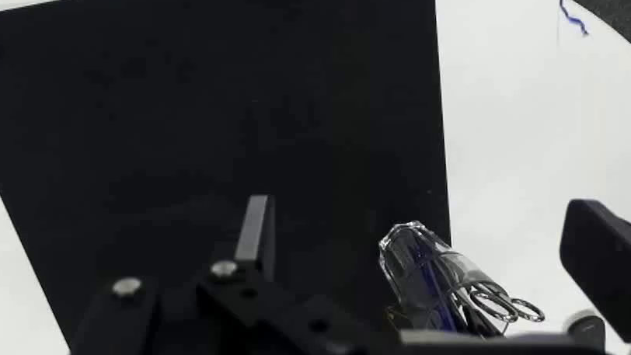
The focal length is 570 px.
Between the point at (455, 221) and the point at (355, 15), the one that lies farther from the camera is the point at (455, 221).
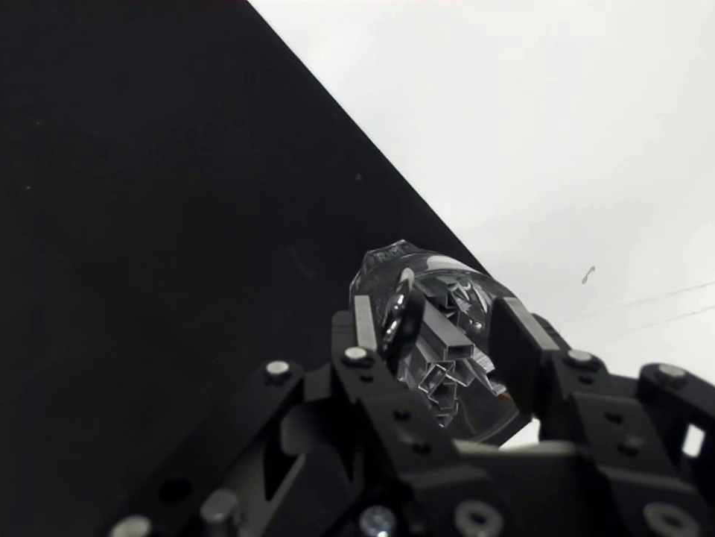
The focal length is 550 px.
Between the point at (449, 465) and the point at (328, 312), the one that lies farther from the camera is the point at (328, 312).
